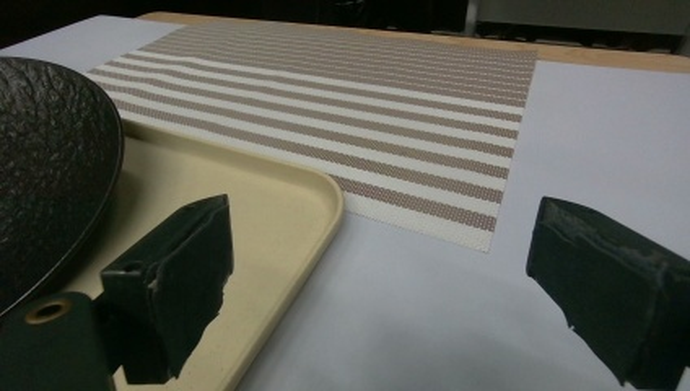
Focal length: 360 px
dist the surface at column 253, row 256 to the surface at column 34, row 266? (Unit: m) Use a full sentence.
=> Taking depth into account, the surface at column 253, row 256 and the surface at column 34, row 266 are 0.105 m apart.
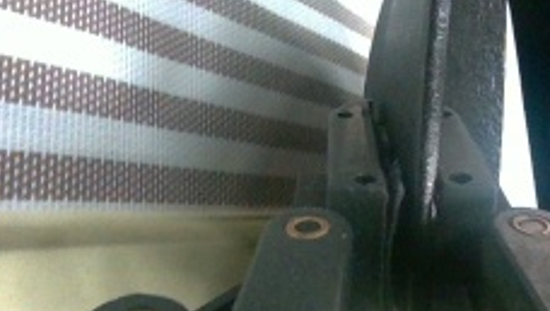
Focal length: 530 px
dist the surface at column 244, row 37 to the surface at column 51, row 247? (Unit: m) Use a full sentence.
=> Taking depth into account, the surface at column 244, row 37 and the surface at column 51, row 247 are 0.103 m apart.
